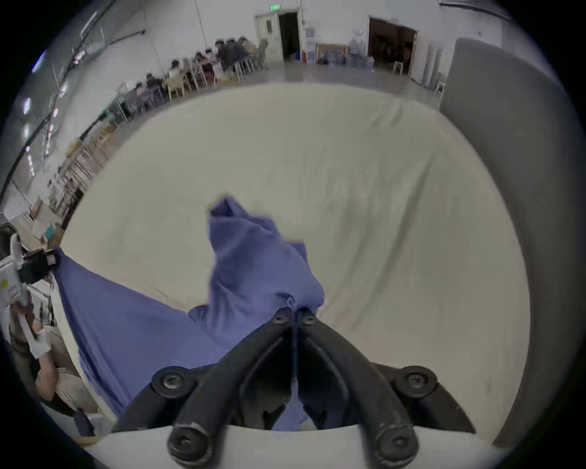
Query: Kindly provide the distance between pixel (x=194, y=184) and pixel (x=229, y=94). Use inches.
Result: 32.2 in.
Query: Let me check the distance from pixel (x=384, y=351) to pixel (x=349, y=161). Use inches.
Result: 13.9 in.
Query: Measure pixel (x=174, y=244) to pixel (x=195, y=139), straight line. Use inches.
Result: 16.5 in.
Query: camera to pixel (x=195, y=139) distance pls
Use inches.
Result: 19.0 in.
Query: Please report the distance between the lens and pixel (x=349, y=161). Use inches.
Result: 13.5 in.
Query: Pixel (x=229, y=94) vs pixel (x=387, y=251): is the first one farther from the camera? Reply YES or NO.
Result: YES.
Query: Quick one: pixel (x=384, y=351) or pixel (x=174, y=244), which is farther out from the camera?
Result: Pixel (x=174, y=244).
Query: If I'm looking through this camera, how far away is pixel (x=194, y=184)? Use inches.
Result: 13.9 in.
